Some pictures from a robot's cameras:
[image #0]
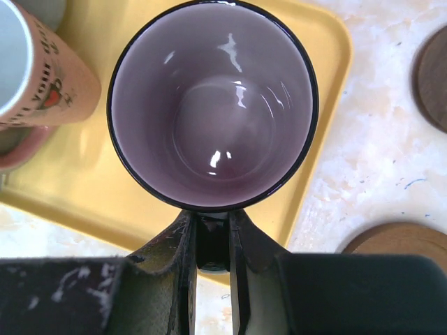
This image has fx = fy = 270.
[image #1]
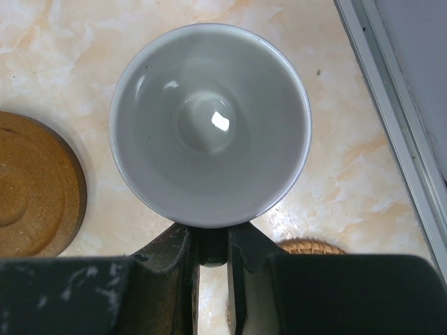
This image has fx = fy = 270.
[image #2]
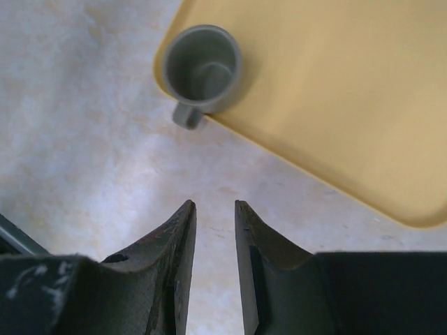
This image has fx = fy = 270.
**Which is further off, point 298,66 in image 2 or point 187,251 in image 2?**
point 298,66 in image 2

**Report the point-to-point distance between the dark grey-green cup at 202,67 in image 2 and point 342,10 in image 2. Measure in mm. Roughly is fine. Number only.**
138

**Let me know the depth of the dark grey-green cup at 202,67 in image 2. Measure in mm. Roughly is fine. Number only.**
266

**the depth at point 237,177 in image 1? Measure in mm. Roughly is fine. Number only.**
120

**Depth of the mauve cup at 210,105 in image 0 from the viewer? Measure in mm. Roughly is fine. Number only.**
156

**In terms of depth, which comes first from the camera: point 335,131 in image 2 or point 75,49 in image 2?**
point 335,131 in image 2

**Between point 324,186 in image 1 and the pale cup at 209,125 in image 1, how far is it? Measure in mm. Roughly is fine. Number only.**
101

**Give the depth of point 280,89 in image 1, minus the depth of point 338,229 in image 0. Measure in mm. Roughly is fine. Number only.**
-106

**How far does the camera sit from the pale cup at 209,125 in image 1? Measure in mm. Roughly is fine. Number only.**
139

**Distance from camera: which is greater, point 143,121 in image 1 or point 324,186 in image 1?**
point 324,186 in image 1

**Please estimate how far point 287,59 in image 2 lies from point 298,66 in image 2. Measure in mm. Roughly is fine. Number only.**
13

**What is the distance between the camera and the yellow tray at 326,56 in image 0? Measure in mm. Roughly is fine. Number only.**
209

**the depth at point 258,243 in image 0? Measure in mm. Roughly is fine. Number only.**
90

